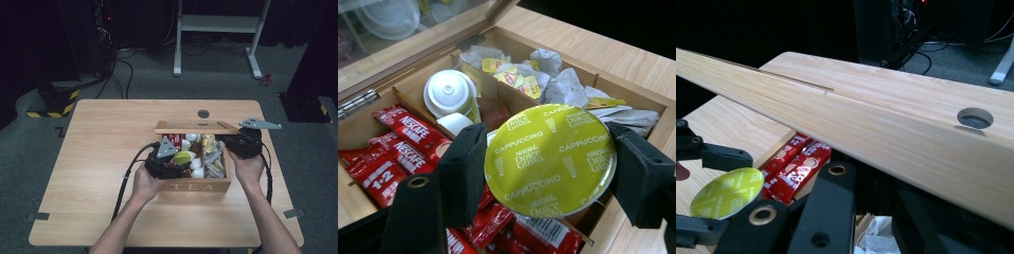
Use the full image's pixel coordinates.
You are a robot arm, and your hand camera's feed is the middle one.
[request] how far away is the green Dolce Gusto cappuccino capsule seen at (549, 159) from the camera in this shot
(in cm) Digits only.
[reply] 7.7
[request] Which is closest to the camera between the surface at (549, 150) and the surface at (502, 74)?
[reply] surface at (549, 150)
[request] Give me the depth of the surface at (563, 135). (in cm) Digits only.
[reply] 8.2
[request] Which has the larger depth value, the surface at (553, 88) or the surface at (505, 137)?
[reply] surface at (553, 88)
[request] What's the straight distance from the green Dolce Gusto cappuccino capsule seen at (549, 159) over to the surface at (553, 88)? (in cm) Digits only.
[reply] 16.5
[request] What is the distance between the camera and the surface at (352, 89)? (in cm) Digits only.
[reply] 19.8
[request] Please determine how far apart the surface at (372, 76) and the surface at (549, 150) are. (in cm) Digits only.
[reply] 18.9
